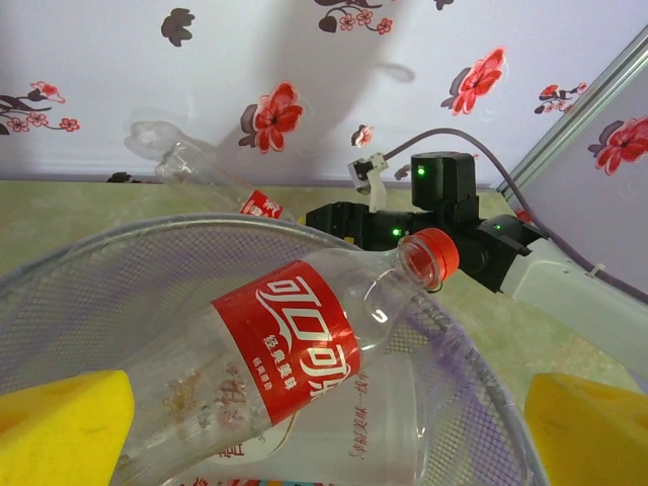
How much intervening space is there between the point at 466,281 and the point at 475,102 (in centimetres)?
30.5

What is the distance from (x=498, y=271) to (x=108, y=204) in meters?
0.482

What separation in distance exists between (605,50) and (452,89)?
0.291 m

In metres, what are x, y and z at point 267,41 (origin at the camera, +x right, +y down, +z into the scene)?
(-0.068, -0.243, 0.477)

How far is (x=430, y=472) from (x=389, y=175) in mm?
597

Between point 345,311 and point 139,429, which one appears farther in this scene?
point 345,311

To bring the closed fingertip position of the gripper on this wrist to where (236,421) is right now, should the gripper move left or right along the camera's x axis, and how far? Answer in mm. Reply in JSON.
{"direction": "left", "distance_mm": 35}

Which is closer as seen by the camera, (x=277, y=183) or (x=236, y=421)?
(x=236, y=421)

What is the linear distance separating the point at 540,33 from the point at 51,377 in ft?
2.382

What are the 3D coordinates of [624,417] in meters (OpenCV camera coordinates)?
(0.052, 0.030, 0.068)

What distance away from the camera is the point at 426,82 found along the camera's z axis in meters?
0.607

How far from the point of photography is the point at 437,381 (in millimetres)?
220

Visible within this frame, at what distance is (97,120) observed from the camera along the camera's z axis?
0.486 metres

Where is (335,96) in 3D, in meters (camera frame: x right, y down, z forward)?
(0.017, -0.210, 0.573)

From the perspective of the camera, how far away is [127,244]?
0.190 meters

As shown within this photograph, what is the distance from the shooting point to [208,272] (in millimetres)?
224

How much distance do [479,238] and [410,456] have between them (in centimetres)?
26.8

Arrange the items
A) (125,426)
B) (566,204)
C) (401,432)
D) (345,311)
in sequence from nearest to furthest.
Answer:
1. (125,426)
2. (345,311)
3. (401,432)
4. (566,204)

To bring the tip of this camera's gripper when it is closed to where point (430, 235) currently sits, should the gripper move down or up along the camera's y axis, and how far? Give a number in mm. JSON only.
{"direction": "up", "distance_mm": 34}

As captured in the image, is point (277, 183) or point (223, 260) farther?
point (277, 183)

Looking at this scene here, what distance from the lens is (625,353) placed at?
0.332 metres

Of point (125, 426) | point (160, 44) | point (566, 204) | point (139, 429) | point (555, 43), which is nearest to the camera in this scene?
point (125, 426)

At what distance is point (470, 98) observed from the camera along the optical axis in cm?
66.4

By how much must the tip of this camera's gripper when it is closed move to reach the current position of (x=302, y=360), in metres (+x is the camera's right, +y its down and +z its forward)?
(-0.010, 0.017, 0.062)

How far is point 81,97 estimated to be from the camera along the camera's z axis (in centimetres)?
45.8

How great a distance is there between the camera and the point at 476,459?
0.204m

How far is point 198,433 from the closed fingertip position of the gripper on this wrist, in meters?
0.082
